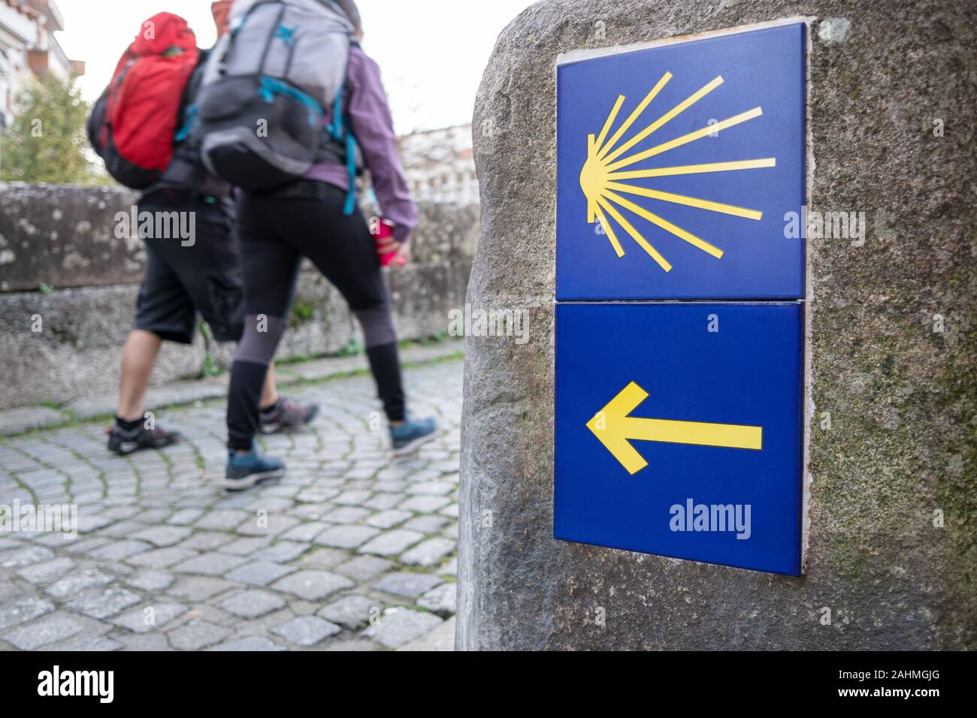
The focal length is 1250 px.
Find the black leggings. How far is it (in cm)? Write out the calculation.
Position in the image: (276, 289)
Endpoints: (249, 447), (313, 184)
Size in pixels = √((313 − 249)² + (447 − 184)²) = 271 px
Physical size ≈ 84.8 cm
Distance from the camera = focal length × physical size / size in pixels = 1250 × 84.8 / 271 = 391.1 cm
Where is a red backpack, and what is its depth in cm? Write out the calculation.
Position in the image: (145, 103)
Endpoints: (119, 181), (172, 15)
Size in pixels = √((172 − 119)² + (181 − 15)²) = 174 px
Physical size ≈ 56.4 cm
Distance from the camera = focal length × physical size / size in pixels = 1250 × 56.4 / 174 = 405.2 cm
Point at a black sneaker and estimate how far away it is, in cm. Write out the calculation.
Position in the image: (139, 438)
Endpoints: (108, 439), (182, 437)
Size in pixels = √((182 − 108)² + (439 − 437)²) = 74 px
Physical size ≈ 25.5 cm
Distance from the camera = focal length × physical size / size in pixels = 1250 × 25.5 / 74 = 430.7 cm
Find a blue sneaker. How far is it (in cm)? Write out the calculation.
Position in the image: (250, 469)
Endpoints: (225, 475), (283, 463)
Size in pixels = √((283 − 225)² + (475 − 463)²) = 59 px
Physical size ≈ 18.6 cm
Distance from the camera = focal length × physical size / size in pixels = 1250 × 18.6 / 59 = 394.1 cm
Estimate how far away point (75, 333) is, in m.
4.995
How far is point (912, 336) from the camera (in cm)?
237.6
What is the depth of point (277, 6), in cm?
370.6
